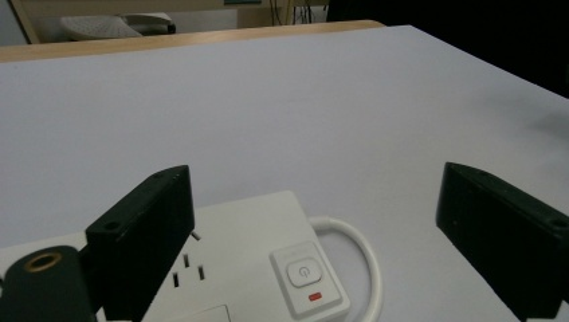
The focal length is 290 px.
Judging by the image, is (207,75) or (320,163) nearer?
(320,163)

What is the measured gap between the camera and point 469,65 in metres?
0.51

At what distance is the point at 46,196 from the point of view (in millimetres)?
195

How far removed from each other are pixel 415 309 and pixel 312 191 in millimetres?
104

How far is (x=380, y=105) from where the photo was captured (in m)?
0.35

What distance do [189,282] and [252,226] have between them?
0.05 m

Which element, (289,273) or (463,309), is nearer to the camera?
(289,273)

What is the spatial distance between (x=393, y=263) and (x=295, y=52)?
1.142 ft

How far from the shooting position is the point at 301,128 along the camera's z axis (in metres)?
0.29

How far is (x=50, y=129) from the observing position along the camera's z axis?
0.802 feet

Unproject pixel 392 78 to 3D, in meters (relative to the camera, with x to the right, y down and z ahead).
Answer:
(0.159, -0.119, 0.420)

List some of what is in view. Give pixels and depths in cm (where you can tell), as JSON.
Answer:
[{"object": "switch", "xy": [305, 273], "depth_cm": 15.3}, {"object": "looped white cable", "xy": [369, 254]}]

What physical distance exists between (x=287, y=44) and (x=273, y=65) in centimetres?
8.8

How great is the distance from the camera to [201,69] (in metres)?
0.36

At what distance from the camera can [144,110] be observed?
0.922ft

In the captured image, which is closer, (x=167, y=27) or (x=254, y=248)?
(x=254, y=248)

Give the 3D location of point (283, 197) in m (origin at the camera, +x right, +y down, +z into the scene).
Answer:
(0.000, 0.025, 0.194)

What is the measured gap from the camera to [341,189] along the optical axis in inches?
9.35
